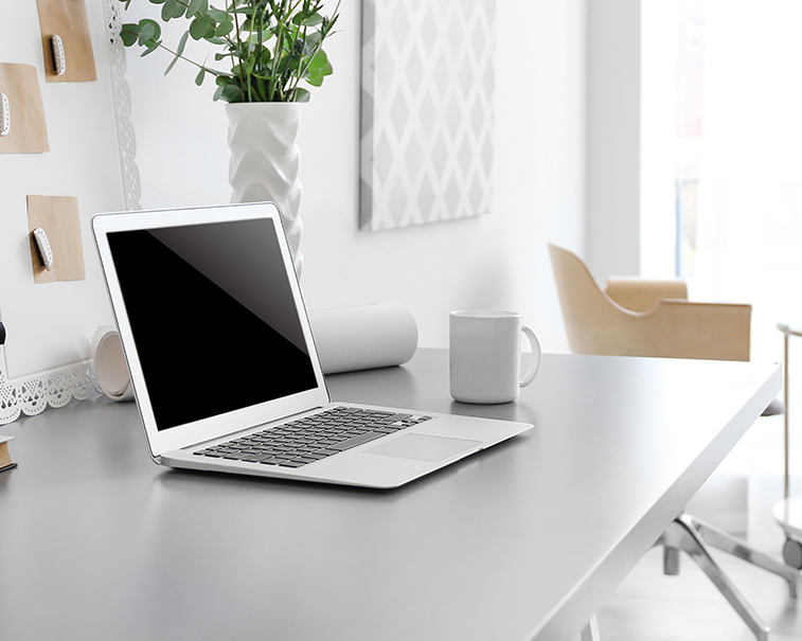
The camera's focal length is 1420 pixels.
### which is deeper the laptop keyboard or the point at (x=661, y=196)
A) the laptop keyboard B) the point at (x=661, y=196)
B

### Find the distance between the white ridged vase and the camera.
A) 1.6 m B) 0.2 m C) 0.4 m D) 0.8 m
A

### How far does the white ceramic mug lie from the point of view of this shot?
A) 0.7 m B) 1.4 m
B

### I'm trying to figure out if the white cylindrical roll or the laptop at (x=251, y=358) is closer to the camera. Which?
A) the white cylindrical roll B) the laptop
B

### Is the point at (x=474, y=32) more than 1.1 m from where the picture was taken?
A) Yes B) No
A

### Looking at this photo, is the point at (x=451, y=140) farther from the camera than the point at (x=502, y=167)?
A) No B) Yes
A

### Give the 3D distance separating the white cylindrical roll at (x=363, y=336) and the point at (x=661, y=196).
A) 4.6 m B) 2.7 m
B

